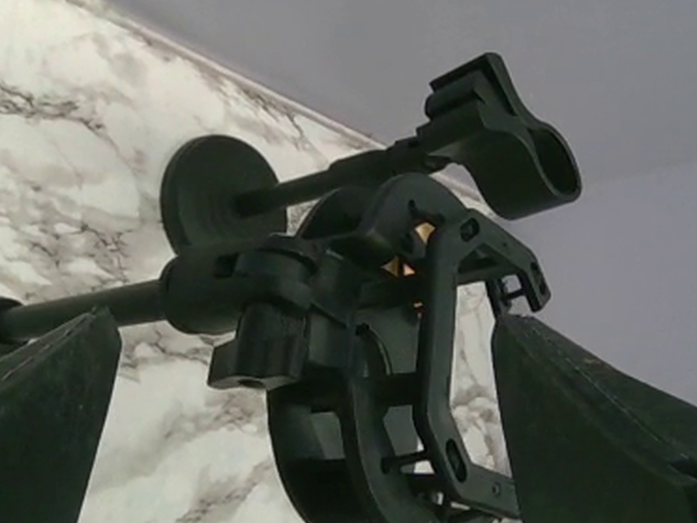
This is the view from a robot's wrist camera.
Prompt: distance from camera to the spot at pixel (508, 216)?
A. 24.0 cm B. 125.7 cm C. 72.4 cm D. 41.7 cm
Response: D. 41.7 cm

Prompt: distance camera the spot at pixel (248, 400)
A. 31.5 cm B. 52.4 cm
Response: B. 52.4 cm

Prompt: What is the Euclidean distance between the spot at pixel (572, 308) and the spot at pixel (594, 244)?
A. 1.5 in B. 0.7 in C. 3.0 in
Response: C. 3.0 in

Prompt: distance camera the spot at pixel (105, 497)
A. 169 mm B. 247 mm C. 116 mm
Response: C. 116 mm

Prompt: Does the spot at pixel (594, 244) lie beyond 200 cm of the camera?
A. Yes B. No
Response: B. No

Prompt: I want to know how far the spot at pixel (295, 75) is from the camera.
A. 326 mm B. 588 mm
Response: B. 588 mm

